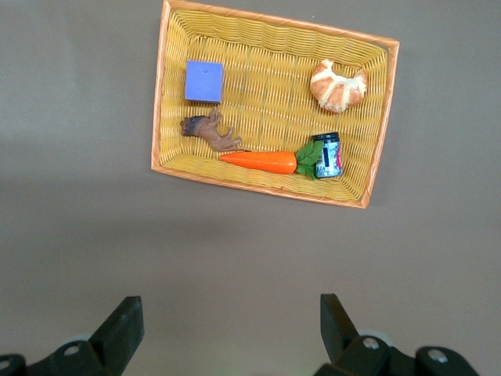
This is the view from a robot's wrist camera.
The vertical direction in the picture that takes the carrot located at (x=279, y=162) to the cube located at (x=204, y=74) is up.
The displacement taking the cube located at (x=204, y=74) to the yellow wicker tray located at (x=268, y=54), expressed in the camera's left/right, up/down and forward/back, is 109 mm right, 56 mm up and 49 mm forward.
